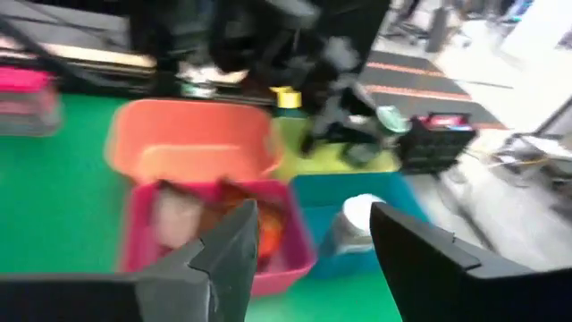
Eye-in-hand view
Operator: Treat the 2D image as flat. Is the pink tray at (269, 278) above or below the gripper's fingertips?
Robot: Below.
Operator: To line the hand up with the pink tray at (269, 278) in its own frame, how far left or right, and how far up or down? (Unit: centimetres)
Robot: Left: 3.2 centimetres, down: 15.3 centimetres.
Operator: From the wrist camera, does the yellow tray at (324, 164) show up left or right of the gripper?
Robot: Right.
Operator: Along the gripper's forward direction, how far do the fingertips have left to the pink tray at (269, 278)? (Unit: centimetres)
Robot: Approx. 13.4 centimetres.
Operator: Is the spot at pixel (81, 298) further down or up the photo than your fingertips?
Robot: Down.
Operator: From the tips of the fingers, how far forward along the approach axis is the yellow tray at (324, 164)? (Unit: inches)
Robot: Approx. 12.1 inches.
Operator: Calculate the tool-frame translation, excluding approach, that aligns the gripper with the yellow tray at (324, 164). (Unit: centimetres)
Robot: Right: 3.9 centimetres, down: 9.7 centimetres.
